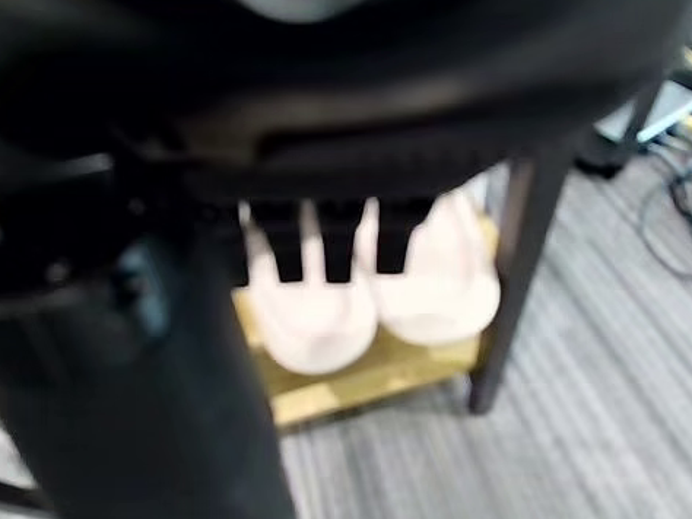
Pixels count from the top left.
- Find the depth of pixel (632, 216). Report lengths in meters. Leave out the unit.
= 0.666
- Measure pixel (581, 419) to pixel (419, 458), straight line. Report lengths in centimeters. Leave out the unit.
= 19.6
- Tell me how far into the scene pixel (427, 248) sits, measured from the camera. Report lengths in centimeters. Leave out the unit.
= 36.8
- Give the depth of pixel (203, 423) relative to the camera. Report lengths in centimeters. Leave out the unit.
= 7.1
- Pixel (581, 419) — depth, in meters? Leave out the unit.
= 0.520
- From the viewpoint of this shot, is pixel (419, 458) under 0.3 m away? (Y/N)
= N
